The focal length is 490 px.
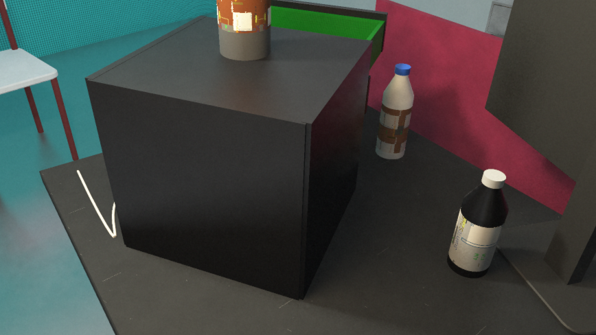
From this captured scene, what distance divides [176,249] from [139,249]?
0.079m

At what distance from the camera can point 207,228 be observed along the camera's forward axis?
0.697 meters

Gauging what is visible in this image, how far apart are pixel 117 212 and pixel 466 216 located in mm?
531

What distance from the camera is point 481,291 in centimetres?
73.3

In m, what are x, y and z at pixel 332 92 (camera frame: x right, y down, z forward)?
(0.044, -0.095, 0.615)

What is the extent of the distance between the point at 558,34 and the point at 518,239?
33.3 centimetres

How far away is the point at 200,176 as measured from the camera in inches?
25.46

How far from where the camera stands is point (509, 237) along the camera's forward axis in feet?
2.696

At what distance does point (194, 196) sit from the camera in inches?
26.43

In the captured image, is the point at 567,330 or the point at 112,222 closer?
the point at 567,330

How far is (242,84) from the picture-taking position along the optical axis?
630mm

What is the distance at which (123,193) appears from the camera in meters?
0.723

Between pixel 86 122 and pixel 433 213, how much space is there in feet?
7.625

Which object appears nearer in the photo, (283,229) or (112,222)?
(283,229)

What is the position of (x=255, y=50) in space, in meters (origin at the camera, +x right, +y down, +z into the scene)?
(-0.061, -0.167, 0.691)

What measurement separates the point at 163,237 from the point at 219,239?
0.104 meters

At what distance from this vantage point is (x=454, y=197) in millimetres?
927

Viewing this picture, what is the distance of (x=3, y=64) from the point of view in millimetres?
2174

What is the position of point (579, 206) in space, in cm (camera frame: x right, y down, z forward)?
(40.2, 5.5, 69.2)

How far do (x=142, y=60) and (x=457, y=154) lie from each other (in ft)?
2.746
